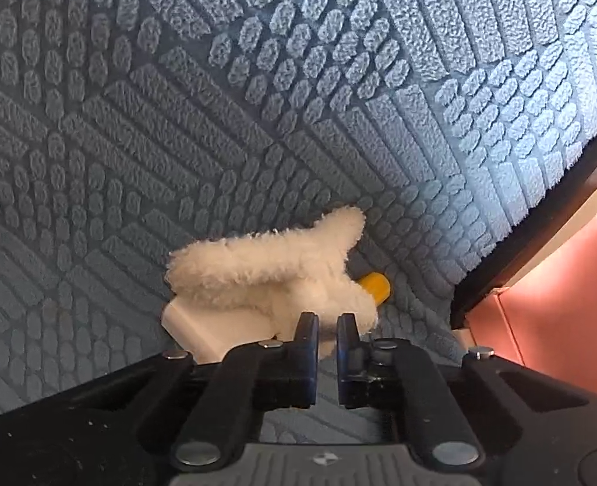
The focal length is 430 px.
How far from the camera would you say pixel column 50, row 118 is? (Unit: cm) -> Its depth is about 13.0 centimeters.
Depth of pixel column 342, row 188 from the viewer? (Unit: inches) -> Depth: 7.6 inches.
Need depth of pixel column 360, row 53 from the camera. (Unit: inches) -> Roughly 5.4 inches from the viewpoint.
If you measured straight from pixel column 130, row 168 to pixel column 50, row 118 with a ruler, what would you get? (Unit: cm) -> My estimate is 3.8 centimeters.
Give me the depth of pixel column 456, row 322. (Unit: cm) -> Close to 26.6 centimeters.
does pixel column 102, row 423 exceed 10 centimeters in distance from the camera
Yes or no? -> No.
